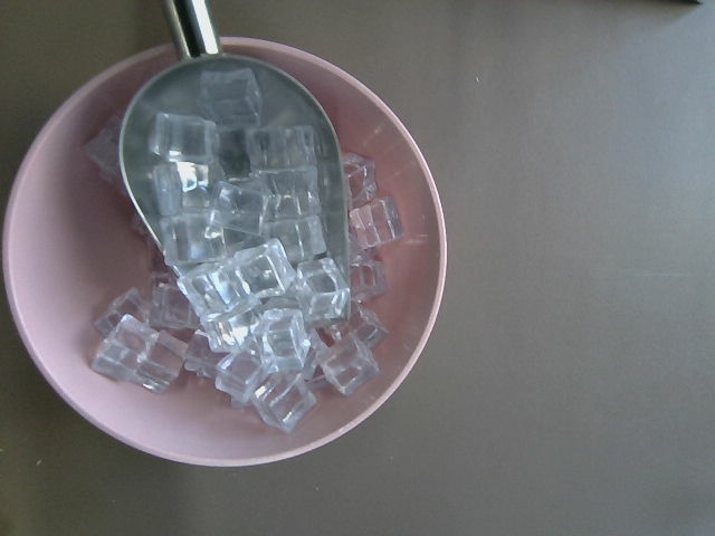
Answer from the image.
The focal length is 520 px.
distance from the surface at x=566, y=336 to the metal scoop @ x=223, y=169? Measure in centimeters.
26.7 cm.
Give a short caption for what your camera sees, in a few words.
Metal scoop and clear cubes in a pink bowl
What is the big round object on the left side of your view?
It is a pink bowl.
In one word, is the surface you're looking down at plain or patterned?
Plain
